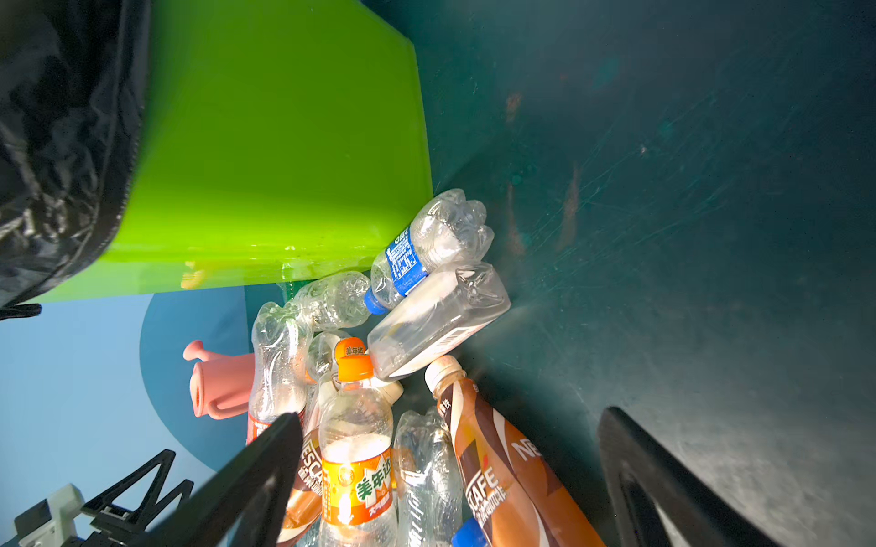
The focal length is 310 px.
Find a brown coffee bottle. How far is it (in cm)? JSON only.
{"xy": [497, 464], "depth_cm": 19.4}
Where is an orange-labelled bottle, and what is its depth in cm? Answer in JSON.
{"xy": [355, 468], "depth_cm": 23.9}
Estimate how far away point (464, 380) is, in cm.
25.1
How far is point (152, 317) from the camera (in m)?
0.700
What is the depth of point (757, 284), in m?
0.149
